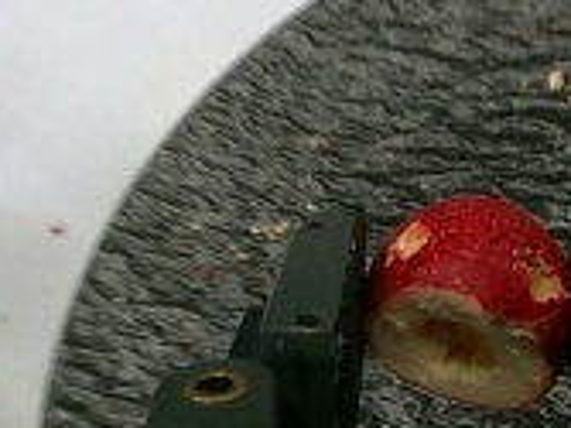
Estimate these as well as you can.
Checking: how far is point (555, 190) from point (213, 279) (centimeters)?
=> About 8.2 cm
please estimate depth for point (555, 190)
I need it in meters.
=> About 0.149 m
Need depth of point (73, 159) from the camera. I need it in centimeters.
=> About 27.6 cm
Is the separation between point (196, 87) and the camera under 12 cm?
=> No
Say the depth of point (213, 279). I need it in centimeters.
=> About 18.2 cm
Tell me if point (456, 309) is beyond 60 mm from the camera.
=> Yes
